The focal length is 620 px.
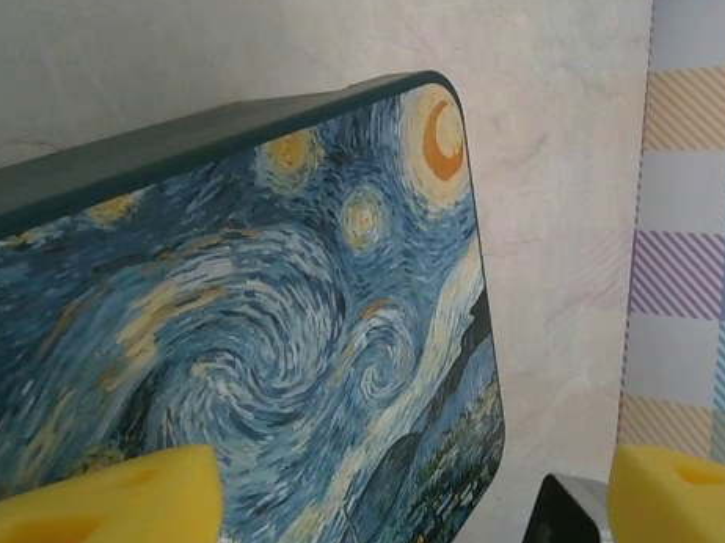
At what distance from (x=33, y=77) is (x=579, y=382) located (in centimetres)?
44.5

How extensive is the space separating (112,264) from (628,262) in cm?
56.5

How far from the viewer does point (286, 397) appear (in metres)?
0.122

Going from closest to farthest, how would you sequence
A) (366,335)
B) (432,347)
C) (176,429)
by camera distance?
(176,429), (366,335), (432,347)

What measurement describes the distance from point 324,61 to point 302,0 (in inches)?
0.89

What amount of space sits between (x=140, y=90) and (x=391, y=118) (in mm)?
78

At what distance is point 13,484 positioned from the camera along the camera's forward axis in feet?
0.277

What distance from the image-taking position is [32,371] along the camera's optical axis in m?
0.086

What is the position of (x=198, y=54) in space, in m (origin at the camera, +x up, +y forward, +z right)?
(0.065, 0.186, -0.049)

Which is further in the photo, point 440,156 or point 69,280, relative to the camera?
point 440,156

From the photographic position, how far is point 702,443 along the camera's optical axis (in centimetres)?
60.4

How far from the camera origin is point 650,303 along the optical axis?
25.22 inches

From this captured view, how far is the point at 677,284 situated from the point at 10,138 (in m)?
0.632

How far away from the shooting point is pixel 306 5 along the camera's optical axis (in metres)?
0.218

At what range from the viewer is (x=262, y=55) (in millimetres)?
205

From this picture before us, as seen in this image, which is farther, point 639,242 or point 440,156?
point 639,242

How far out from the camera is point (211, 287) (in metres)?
0.106

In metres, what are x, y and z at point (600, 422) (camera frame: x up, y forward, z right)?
(-0.136, 0.542, 0.213)

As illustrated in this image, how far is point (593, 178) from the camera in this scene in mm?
479

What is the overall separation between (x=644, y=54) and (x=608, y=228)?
0.635ft

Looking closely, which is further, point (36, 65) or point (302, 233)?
point (36, 65)

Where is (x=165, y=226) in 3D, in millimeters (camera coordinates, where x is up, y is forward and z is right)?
(7, 99, -31)

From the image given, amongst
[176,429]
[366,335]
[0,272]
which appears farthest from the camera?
[366,335]
